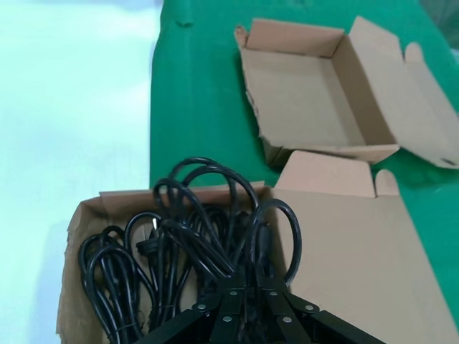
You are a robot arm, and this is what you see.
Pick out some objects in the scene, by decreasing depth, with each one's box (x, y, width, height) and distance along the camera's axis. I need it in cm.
1. open cardboard box: [236, 17, 223, 151], 47.7 cm
2. open cardboard box: [57, 151, 402, 193], 33.0 cm

